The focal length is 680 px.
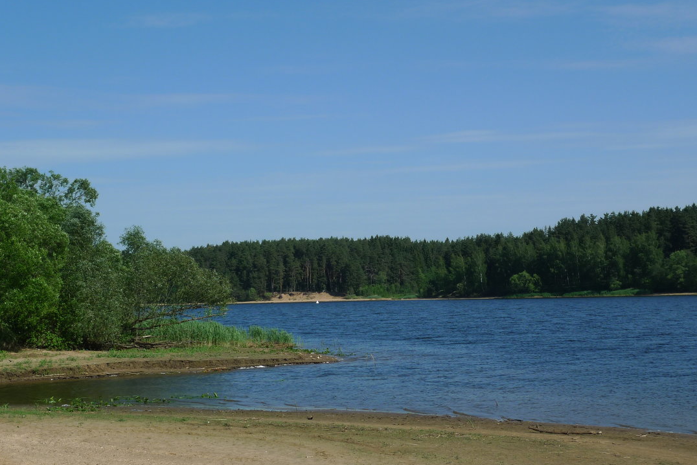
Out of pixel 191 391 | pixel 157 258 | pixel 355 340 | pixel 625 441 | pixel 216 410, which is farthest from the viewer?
pixel 355 340

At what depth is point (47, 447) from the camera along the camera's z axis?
1378cm

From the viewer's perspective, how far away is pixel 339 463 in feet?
43.9

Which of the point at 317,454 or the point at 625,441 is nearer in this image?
the point at 317,454

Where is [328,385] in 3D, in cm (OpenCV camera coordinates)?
(-89, 667, 2951)

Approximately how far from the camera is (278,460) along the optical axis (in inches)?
529

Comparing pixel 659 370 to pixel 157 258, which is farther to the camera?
pixel 157 258

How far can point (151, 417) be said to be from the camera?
64.4ft

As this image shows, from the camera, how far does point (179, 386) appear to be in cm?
2830

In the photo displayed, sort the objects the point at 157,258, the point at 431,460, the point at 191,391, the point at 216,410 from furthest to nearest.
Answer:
1. the point at 157,258
2. the point at 191,391
3. the point at 216,410
4. the point at 431,460

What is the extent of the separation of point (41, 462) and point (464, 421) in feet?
41.0

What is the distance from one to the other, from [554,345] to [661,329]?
15.7 m

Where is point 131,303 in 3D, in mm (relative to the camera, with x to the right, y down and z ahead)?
(-12864, 4216, 40344)

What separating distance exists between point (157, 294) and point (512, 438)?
28.6 meters

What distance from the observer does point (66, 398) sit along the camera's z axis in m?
24.3

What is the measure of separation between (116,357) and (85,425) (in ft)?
61.4

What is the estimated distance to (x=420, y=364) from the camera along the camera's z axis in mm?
37662

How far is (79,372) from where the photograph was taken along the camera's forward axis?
30.9 metres

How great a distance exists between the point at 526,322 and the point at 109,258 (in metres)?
47.1

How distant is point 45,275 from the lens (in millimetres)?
35590

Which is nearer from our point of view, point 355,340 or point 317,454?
point 317,454

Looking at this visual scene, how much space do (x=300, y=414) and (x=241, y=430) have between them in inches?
187

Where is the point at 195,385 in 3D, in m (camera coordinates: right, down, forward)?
(-6.46, 6.47, 28.64)
